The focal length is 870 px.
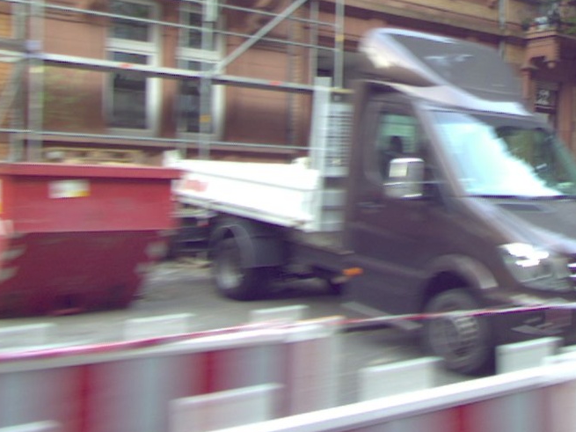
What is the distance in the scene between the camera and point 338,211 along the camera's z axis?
28.6 feet

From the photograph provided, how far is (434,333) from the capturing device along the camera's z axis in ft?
23.8

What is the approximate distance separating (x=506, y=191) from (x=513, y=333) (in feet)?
3.79

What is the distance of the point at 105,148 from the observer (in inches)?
486

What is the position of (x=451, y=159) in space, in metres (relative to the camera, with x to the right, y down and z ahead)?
(1.37, -0.45, 7.17)

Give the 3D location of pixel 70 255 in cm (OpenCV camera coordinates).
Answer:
(-200, 35, 834)

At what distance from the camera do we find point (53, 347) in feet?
23.4

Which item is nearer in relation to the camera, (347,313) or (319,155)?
(319,155)

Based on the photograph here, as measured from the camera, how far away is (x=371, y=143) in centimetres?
797

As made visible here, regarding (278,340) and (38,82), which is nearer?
(278,340)

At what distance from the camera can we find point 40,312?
8750 millimetres

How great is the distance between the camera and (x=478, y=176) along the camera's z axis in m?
8.74

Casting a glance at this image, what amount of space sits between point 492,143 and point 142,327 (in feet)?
12.8

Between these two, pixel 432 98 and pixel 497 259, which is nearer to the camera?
pixel 497 259

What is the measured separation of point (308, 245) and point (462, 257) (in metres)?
2.94

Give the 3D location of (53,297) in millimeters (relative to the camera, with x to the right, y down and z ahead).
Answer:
(-2253, 760, 8725)

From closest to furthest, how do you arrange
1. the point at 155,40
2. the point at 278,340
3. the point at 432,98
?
the point at 432,98, the point at 278,340, the point at 155,40

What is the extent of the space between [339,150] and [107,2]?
6.09 metres

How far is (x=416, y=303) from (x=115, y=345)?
8.34 ft

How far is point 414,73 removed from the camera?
7.82 meters

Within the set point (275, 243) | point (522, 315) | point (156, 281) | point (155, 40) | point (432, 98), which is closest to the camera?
point (522, 315)

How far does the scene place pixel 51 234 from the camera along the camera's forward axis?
26.3 feet

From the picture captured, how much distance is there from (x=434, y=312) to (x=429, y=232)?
25.5 inches
